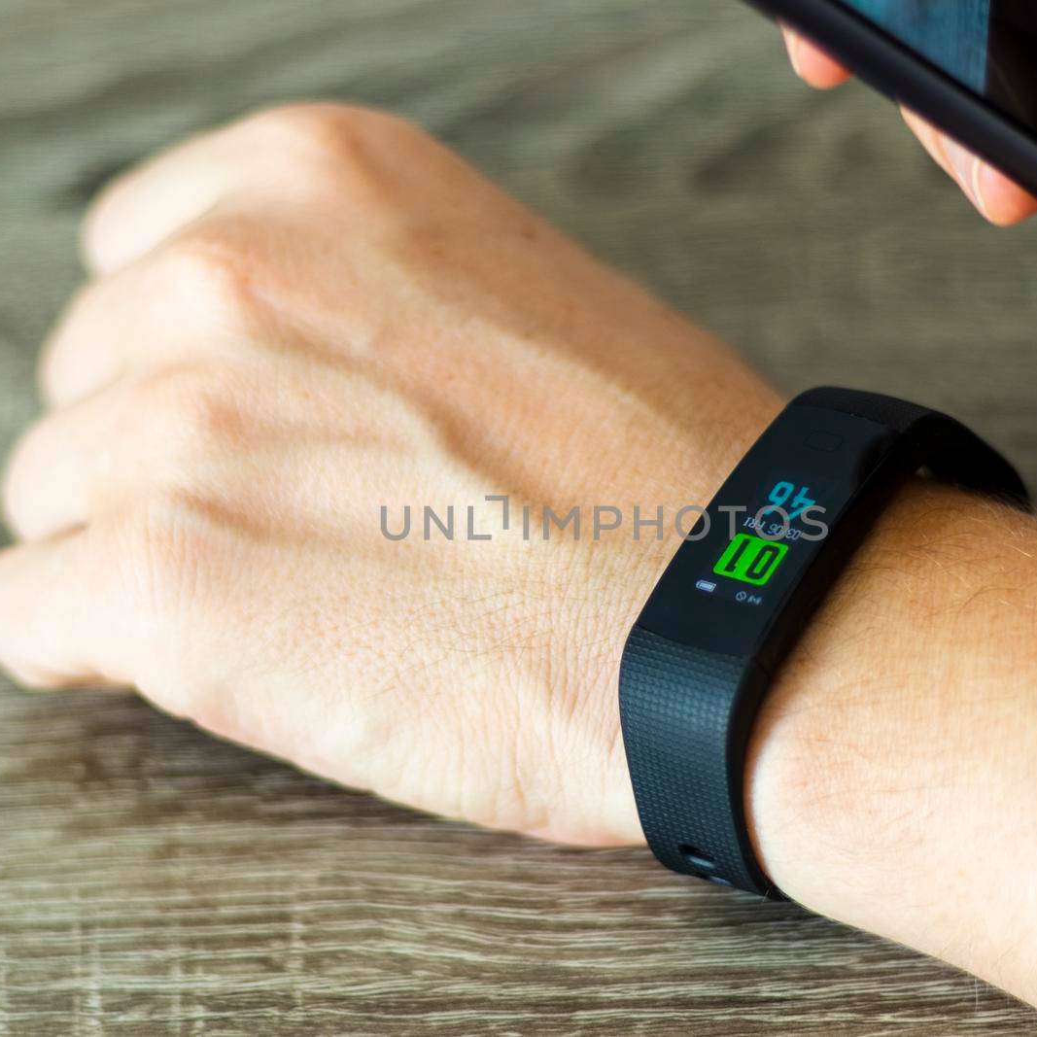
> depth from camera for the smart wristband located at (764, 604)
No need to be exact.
27cm
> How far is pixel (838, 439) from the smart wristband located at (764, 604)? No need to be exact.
3cm
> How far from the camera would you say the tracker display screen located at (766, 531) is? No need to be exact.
28cm
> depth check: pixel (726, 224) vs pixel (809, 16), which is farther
pixel (726, 224)
